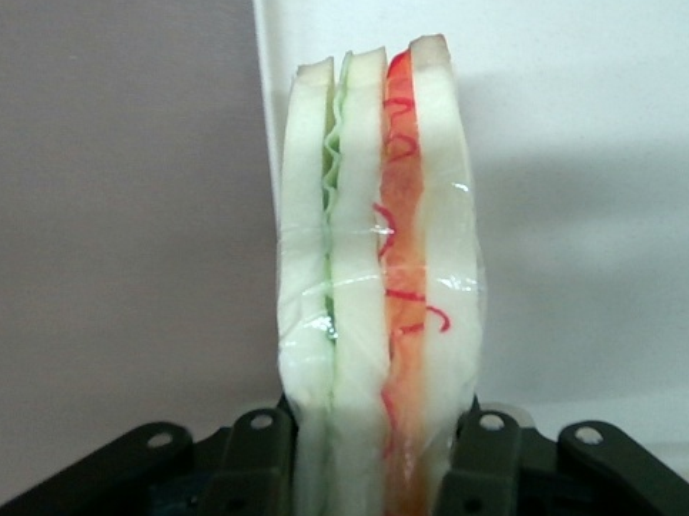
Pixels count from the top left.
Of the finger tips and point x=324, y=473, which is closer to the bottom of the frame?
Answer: point x=324, y=473
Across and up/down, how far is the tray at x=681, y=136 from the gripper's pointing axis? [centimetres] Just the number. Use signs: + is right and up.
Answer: 11.9, 6.7
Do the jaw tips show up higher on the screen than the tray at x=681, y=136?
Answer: no
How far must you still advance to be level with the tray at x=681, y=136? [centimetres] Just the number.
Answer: 8.0
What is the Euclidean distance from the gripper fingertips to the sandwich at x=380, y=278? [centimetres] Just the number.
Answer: 5.4
